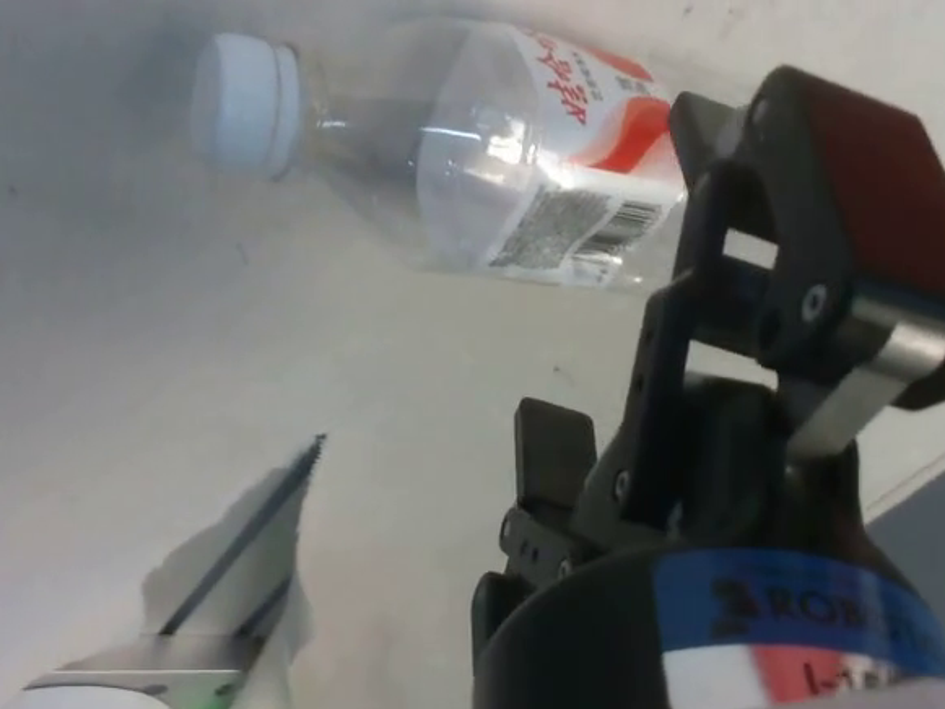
Looking at the cap at [246, 104], how wide is it? (in inches) Round it. Say it as you would aloud.
Answer: One inch
Camera distance of the cap at [246, 104]? (in inches) Round it. Say it as you would aloud.
Answer: Nine inches
Report the depth value at the bottle at [506, 147]. (in inches) Round it. Say it as you would aloud.
Answer: Ten inches
